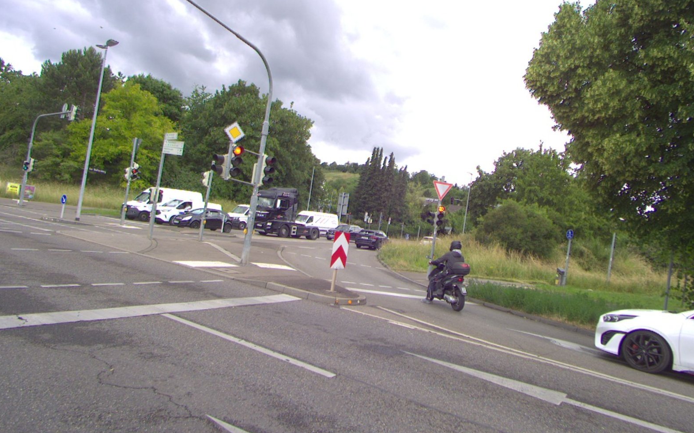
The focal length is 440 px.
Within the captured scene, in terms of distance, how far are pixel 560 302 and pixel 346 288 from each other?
228 inches

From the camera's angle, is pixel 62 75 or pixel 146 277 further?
pixel 62 75

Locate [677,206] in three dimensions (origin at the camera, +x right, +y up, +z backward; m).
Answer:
(7.78, 0.22, -9.89)

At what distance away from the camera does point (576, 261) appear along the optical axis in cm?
2673

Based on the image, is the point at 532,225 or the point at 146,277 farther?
the point at 532,225

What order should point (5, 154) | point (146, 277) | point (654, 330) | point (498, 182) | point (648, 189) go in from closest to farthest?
point (654, 330)
point (146, 277)
point (648, 189)
point (498, 182)
point (5, 154)

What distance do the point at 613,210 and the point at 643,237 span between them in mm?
1104

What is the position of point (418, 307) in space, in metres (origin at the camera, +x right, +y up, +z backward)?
(1.62, -1.99, -9.74)

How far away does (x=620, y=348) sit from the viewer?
22.6ft

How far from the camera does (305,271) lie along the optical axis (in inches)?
540

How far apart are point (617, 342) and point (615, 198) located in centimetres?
614

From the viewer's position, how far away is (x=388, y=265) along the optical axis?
20946 millimetres

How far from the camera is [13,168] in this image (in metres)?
54.3

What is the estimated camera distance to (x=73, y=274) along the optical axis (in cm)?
794

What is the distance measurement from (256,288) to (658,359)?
23.7 ft

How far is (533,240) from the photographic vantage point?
86.3 ft

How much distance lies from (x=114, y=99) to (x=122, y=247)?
42792 mm

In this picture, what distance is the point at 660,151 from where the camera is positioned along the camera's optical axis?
9.73 meters

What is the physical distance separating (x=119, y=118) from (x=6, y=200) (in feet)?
64.9

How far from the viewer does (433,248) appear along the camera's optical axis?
83.7 feet

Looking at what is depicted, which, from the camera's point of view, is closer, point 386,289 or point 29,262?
point 29,262

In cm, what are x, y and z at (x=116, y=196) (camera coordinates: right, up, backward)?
(-2301, 187, -4486)

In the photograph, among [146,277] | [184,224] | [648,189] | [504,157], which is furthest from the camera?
[504,157]
